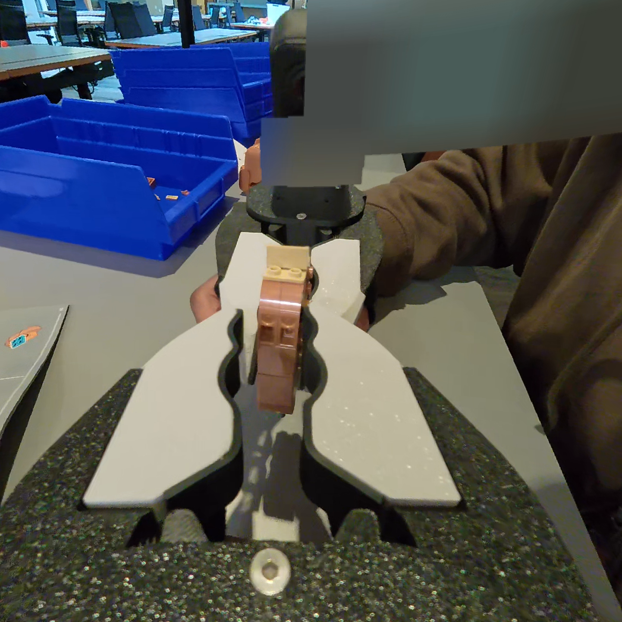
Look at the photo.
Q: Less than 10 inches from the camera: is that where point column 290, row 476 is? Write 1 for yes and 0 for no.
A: 1
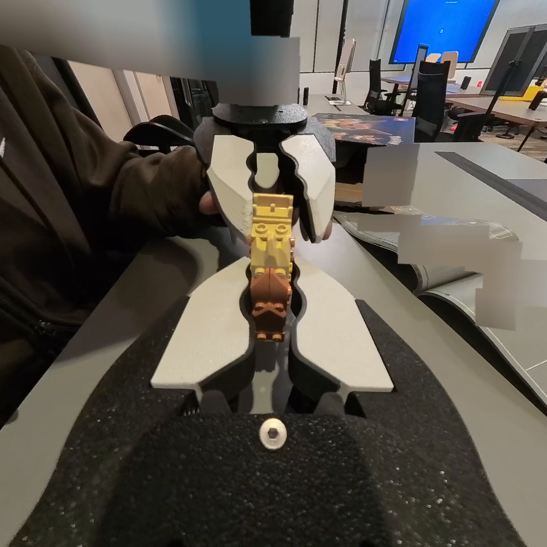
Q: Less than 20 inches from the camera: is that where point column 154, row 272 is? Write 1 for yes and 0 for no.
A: 1
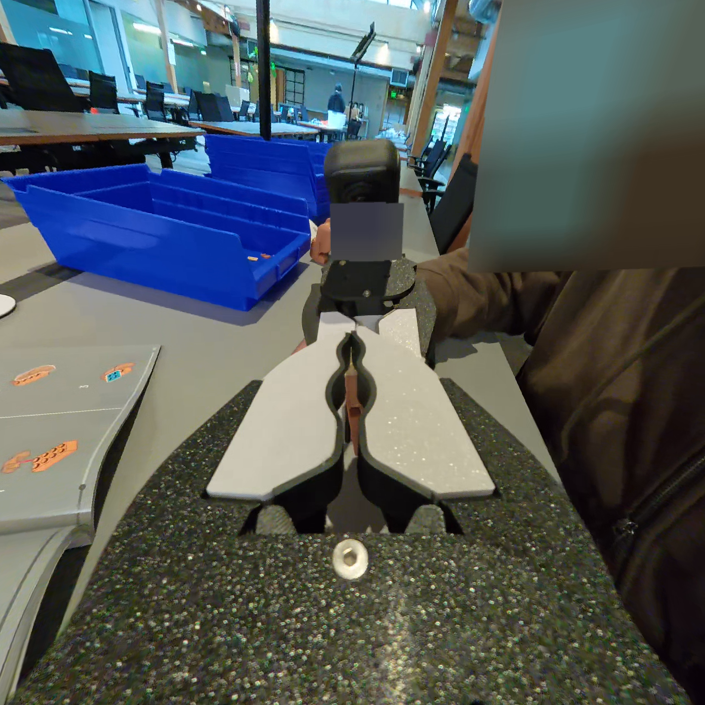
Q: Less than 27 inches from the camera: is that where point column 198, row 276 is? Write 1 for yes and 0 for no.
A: 1
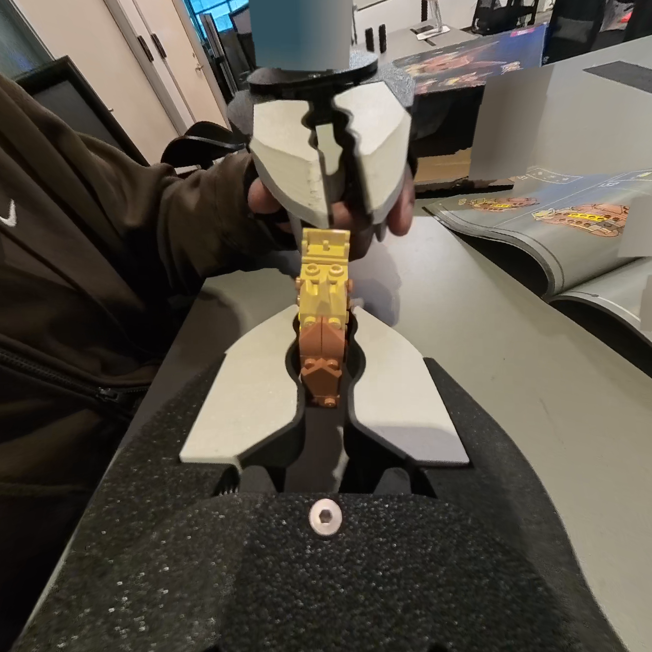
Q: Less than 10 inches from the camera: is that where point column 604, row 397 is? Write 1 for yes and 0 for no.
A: 1
